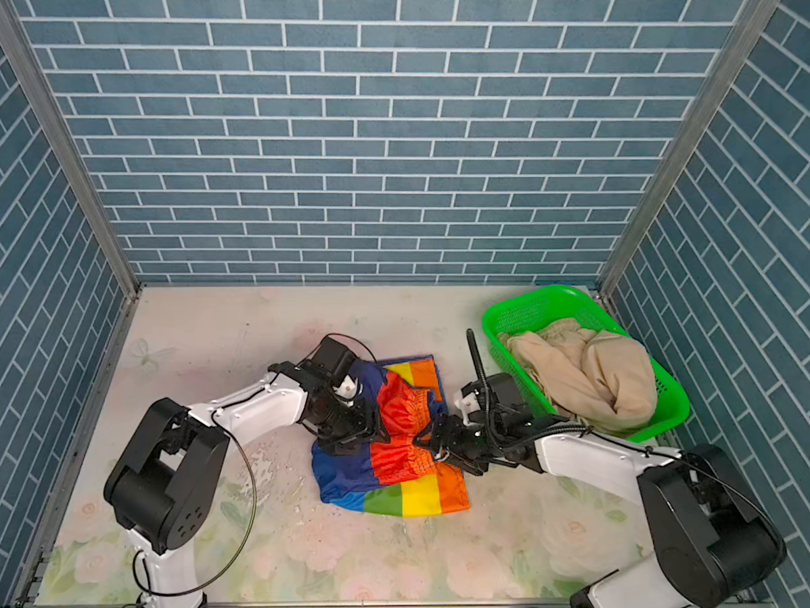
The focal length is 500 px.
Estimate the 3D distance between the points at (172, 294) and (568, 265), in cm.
99.4
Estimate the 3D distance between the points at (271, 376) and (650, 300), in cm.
90.1
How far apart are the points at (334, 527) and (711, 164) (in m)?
0.96
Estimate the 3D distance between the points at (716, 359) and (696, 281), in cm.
15.9
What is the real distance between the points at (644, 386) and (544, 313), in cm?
26.6
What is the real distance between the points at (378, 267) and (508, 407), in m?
0.60
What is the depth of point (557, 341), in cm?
105.4
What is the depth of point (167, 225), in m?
1.14
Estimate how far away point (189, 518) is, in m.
0.51
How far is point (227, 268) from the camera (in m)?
1.25
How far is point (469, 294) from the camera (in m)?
1.24
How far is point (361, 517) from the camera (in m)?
0.88
